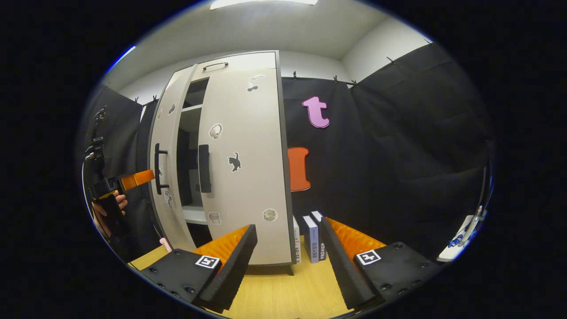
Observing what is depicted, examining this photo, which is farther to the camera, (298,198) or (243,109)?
(298,198)

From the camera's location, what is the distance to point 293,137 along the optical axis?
944 millimetres

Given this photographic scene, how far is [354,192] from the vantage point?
0.938m

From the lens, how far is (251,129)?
0.399 m

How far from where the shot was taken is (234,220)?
0.375 m

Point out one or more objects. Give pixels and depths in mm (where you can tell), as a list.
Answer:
- pale cabinet [241, 61]: 422 mm
- wooden table [284, 297]
- pink plush toy [165, 243]

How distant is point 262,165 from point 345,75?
2098 mm

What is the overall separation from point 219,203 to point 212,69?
23.20 inches

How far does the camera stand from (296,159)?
3.056 ft

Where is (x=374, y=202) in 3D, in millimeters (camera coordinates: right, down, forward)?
(687, 344, 889)

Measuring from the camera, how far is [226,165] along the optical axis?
1.258ft

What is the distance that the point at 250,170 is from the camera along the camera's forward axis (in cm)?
39.0

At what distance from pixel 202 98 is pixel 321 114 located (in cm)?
81.1

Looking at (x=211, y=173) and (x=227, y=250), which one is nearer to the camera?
(x=227, y=250)

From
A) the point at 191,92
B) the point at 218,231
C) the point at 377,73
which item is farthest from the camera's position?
the point at 377,73

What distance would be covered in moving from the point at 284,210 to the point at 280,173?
0.126 meters

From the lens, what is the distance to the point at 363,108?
3.155ft

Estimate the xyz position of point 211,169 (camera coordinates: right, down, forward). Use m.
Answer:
(-0.214, 0.022, 0.378)
